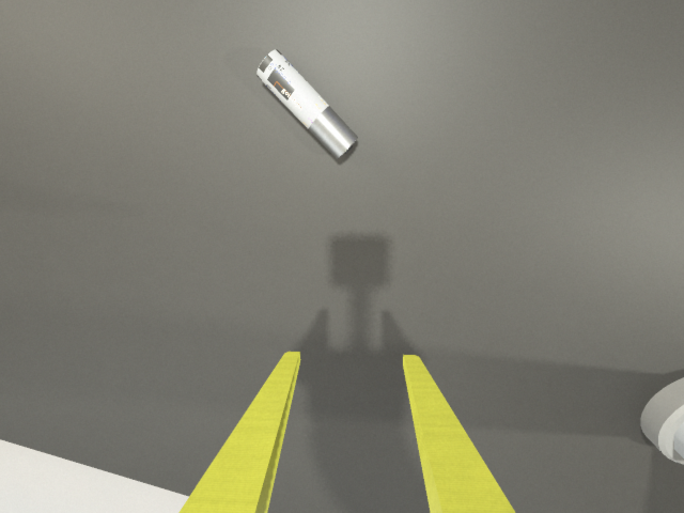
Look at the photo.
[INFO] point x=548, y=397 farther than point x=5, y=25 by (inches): 3.4
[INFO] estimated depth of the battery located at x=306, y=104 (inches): 6.7
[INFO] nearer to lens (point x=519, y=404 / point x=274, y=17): point x=274, y=17
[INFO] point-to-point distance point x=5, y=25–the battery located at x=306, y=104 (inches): 7.3
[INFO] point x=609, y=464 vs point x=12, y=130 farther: point x=609, y=464
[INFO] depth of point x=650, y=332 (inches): 9.3
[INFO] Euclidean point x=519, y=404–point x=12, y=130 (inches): 17.3
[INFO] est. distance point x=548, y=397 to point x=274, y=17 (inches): 13.8
